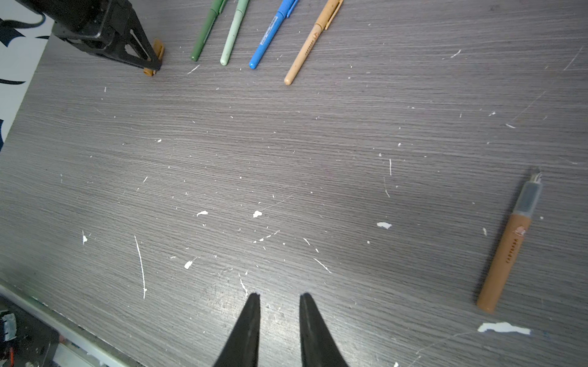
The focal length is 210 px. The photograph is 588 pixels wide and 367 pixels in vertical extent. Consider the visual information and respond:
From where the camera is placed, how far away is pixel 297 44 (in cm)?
28.0

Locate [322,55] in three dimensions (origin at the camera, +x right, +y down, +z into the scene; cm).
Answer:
(5.3, -15.7, 26.6)

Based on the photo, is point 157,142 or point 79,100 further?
point 79,100

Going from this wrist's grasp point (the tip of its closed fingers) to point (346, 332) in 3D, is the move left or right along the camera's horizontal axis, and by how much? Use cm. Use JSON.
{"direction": "right", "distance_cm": 6.3}

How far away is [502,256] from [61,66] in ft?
2.454

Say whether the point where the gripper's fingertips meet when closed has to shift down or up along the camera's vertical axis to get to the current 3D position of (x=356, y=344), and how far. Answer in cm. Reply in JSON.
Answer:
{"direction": "down", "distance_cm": 8.8}

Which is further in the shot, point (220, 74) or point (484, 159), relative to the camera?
point (220, 74)

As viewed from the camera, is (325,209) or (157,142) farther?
(157,142)

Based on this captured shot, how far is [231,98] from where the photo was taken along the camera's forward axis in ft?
0.954

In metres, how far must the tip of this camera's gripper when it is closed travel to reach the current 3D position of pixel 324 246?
0.131

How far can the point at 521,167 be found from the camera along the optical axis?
18.6 cm

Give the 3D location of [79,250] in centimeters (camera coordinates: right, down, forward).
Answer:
(-30.2, 9.2, 30.9)

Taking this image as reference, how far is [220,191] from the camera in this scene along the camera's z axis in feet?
0.868

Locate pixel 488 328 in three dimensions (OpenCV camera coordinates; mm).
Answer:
(171, 109, 169)

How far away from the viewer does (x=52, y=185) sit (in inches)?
14.08

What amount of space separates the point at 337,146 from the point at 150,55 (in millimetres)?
319

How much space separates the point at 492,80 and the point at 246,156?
27.1cm

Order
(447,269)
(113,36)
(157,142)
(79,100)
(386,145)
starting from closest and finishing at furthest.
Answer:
1. (447,269)
2. (386,145)
3. (113,36)
4. (157,142)
5. (79,100)

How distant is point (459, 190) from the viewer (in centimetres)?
19.5

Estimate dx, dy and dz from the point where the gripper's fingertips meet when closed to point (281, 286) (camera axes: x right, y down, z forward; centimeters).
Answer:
(0.2, 5.1, 12.6)

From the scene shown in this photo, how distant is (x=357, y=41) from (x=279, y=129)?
14.2 centimetres

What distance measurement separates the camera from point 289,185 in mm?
241

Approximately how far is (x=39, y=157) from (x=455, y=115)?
25.82 inches

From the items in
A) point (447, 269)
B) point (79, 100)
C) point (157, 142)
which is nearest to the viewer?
point (447, 269)

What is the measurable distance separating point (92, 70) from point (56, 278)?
13.76 inches

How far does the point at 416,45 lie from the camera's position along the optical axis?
0.235 meters

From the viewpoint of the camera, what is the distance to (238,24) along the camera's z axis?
30.8 cm
